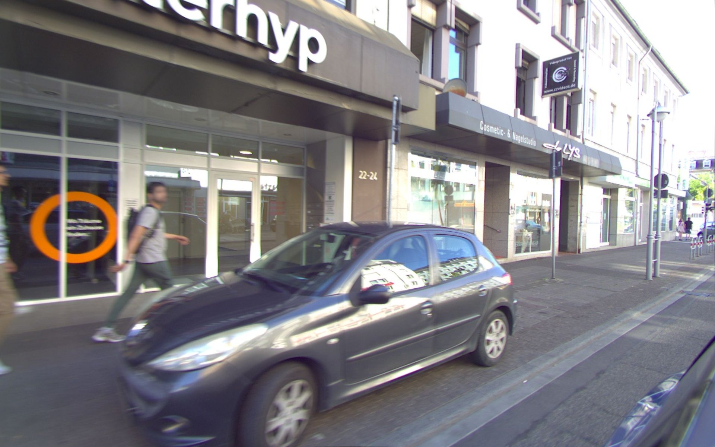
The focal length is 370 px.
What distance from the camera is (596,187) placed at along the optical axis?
16.7 m

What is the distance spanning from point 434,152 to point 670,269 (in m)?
8.14

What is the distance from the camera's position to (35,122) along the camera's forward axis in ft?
21.2

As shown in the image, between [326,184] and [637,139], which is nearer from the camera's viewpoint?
[326,184]

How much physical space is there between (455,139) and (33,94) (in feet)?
26.7

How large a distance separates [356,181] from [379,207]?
827 millimetres

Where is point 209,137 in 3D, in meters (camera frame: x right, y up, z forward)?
(-3.06, 1.68, 7.89)

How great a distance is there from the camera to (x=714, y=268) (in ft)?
39.4

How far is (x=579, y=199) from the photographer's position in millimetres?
15574

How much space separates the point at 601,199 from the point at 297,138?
18.3 metres

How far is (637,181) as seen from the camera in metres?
18.3

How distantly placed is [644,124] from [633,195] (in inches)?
197

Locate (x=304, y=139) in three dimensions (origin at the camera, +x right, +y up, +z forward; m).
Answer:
(-1.11, 1.76, 8.53)

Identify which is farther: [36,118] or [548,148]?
[548,148]

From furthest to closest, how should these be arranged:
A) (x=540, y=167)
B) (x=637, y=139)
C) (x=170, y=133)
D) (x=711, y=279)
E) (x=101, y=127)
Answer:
1. (x=637, y=139)
2. (x=540, y=167)
3. (x=711, y=279)
4. (x=170, y=133)
5. (x=101, y=127)

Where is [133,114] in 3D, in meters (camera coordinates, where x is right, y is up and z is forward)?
(-3.79, 1.74, 6.39)

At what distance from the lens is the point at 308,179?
8.54 metres

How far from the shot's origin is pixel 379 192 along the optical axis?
26.8 ft

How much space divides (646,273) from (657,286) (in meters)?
1.92

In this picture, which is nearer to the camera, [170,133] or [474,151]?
[170,133]

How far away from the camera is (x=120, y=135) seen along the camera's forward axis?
628cm

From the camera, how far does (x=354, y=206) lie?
7663 mm

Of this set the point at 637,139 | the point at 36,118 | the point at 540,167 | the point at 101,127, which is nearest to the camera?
the point at 36,118
